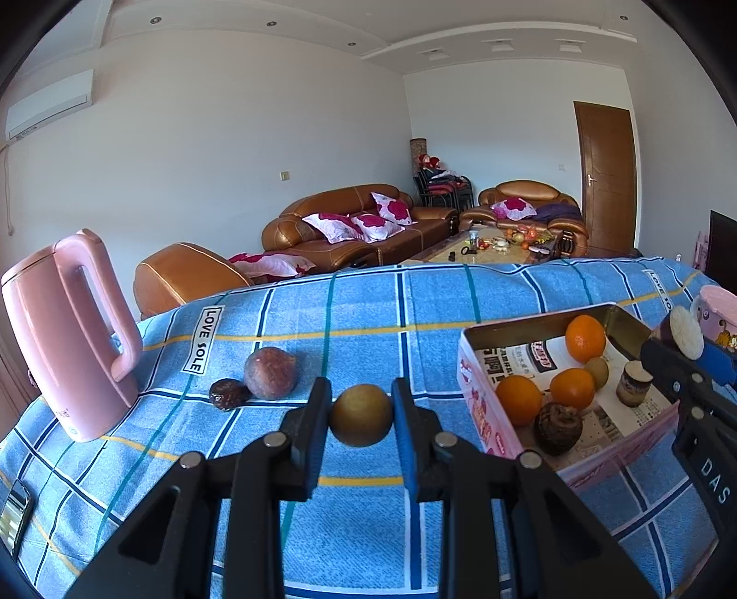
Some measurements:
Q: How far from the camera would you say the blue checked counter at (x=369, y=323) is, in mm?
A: 293 mm
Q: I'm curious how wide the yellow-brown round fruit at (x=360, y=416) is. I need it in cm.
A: 2.4 cm
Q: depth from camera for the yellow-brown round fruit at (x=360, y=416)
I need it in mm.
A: 101 mm
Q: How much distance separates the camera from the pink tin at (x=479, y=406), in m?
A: 0.177 m
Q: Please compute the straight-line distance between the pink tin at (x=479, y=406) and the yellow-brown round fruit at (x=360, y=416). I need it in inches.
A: 4.6 in
